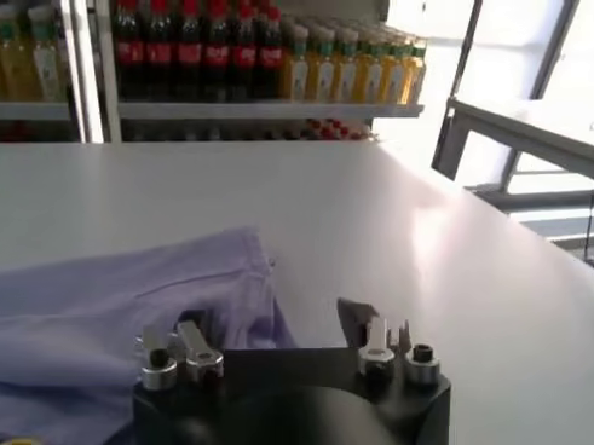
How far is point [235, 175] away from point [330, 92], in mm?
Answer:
765 mm
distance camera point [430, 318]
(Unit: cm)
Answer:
27.6 cm
